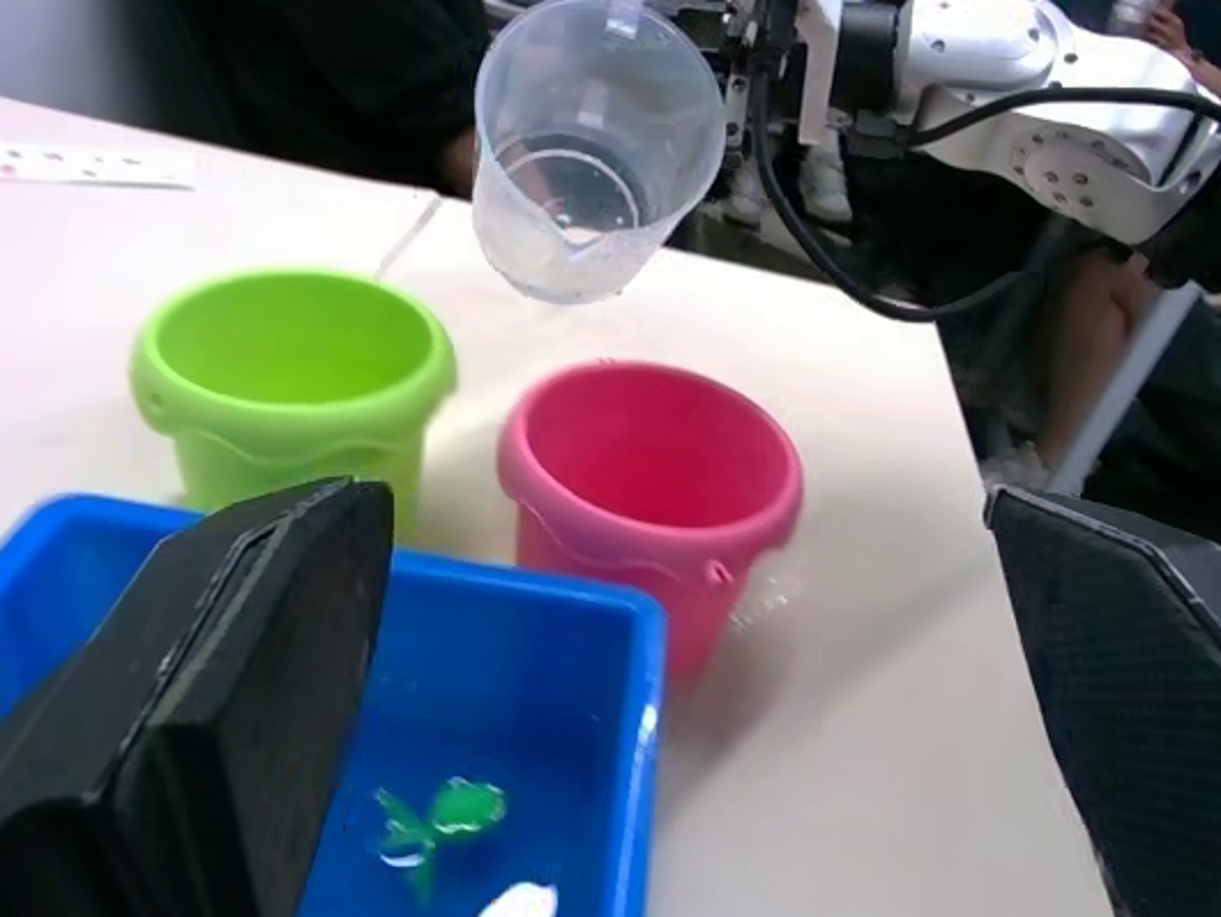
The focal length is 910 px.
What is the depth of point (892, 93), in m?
0.343
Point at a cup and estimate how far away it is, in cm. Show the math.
Position in the image: (595, 141)
Edge pixels: (481, 145), (723, 150)
Size in the image = √((723 - 481)² + (150 - 145)²) = 242 px
Real size ≈ 9.1 cm
Depth = focal length × real size / size in the image = 910 × 9.1 / 242 = 34.2 cm
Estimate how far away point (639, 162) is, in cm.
34.6
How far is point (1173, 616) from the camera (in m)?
0.067
